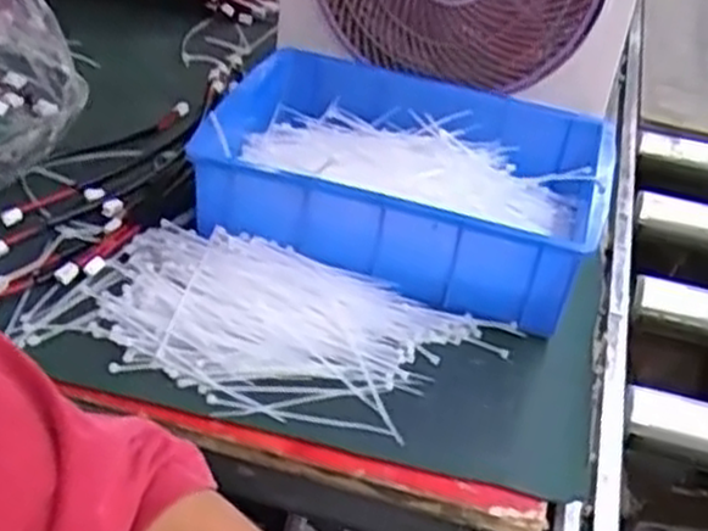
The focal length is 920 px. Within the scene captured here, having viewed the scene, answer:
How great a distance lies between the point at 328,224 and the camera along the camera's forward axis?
2.107 ft

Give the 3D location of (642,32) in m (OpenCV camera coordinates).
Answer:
(0.389, -0.314, 1.227)

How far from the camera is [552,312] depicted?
25.24 inches

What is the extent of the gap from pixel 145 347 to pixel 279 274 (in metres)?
0.10

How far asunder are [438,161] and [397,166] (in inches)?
1.26

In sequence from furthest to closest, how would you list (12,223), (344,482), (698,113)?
(698,113) → (12,223) → (344,482)

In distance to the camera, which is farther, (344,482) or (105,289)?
(105,289)

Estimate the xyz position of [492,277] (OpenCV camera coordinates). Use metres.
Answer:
(0.096, 0.008, 0.634)

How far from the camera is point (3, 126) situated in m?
0.79

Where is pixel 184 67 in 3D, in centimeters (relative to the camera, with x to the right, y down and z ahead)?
(-17.1, -20.0, 93.6)

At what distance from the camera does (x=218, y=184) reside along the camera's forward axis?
0.65 metres

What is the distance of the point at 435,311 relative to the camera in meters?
0.65

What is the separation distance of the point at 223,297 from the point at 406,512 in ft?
0.62

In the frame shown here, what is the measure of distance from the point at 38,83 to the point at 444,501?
54.5 cm

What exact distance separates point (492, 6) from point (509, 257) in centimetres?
31.0

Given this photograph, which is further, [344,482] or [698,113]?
[698,113]

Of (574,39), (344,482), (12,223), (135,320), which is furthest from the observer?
(574,39)

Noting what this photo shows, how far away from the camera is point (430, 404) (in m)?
0.60

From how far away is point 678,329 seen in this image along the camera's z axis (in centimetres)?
78.5

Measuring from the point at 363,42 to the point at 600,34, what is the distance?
213 mm

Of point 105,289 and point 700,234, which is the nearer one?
point 105,289

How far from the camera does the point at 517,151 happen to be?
0.75m

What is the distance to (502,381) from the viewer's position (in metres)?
0.62
